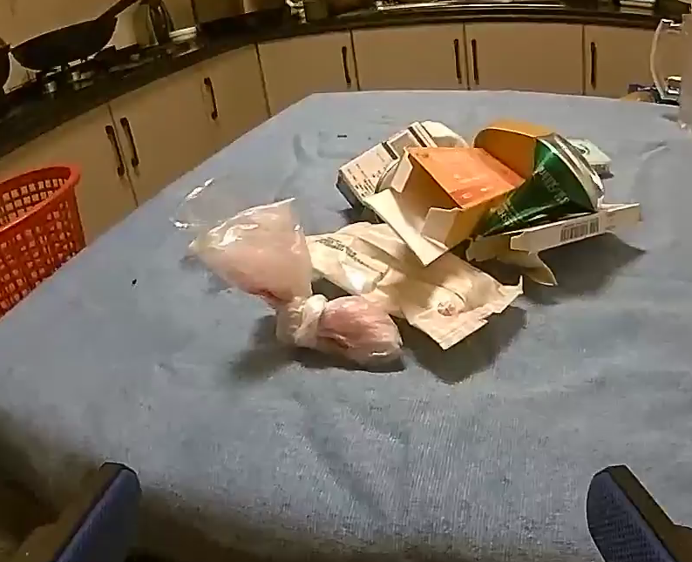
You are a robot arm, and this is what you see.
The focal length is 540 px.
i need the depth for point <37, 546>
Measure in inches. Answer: Depth: 2.8 inches.
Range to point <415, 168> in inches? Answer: It's roughly 10.3 inches from the lens.
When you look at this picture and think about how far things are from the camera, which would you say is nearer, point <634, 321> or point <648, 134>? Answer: Point <634, 321> is closest.
